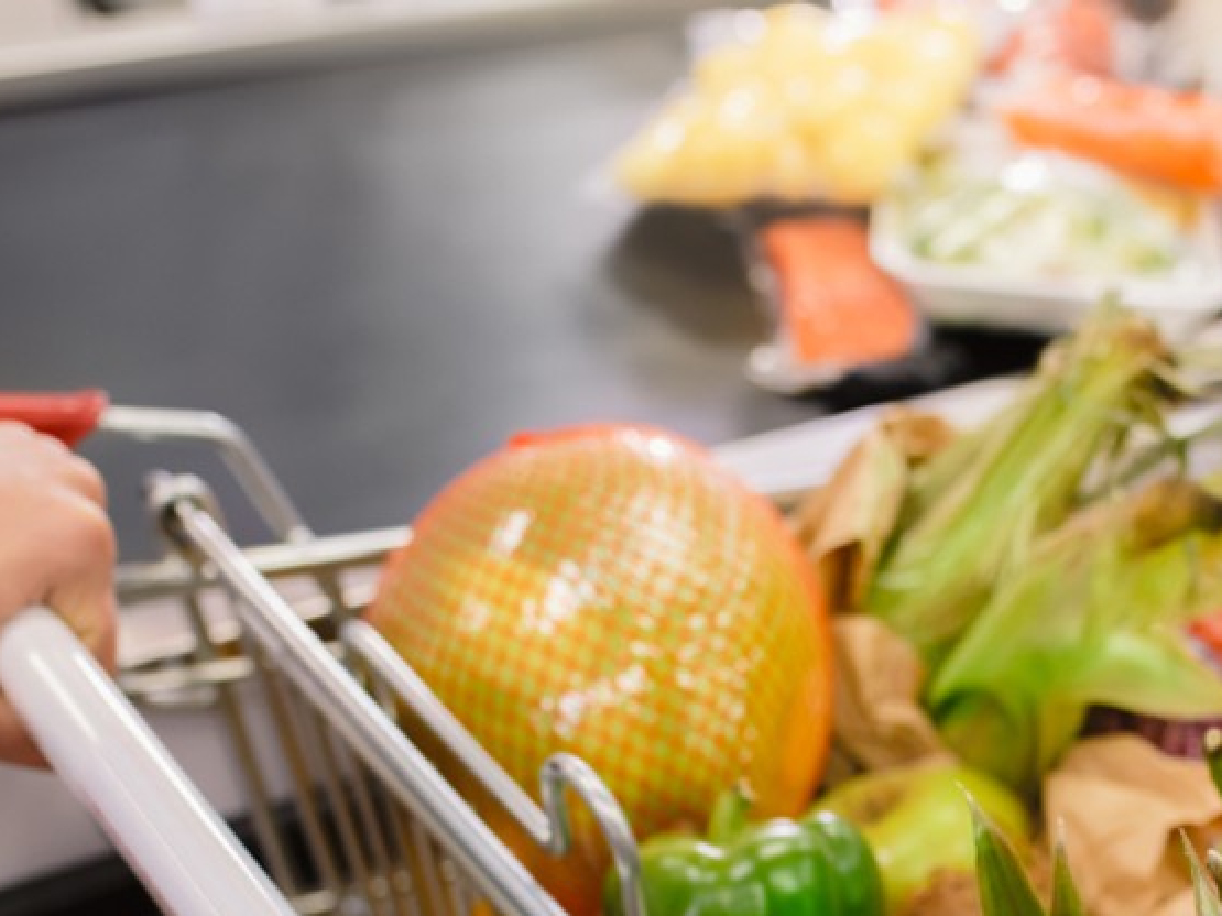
Work out how far the point at (657,762) is from the green corn husk at (1016,476). No need to be exact. Answer in a sentence.
The distance is about 20 cm.
What's nearer the camera in this picture, the plastic food container at (1055,267) or the brown paper bag at (1146,844)? Answer in a sentence.
The closer one is the brown paper bag.
How far off is the point at (326,379) from whoever took this picture? No need to be exact. Answer in a sentence.
I'd estimate 123 cm.
distance from the brown paper bag at (1146,844) to the plastic food container at (1055,267)? No need to be exact. Answer in a sentence.
I get 51 cm.
Which one is less deep in the scene, the point at (489,36) or the point at (615,789)? Tell me briefly.
The point at (615,789), I think.
How far does the camera sit from the green corn husk at (1016,476)? No need to be exact. Answer in a sentence.
The green corn husk at (1016,476) sits about 98 cm away.
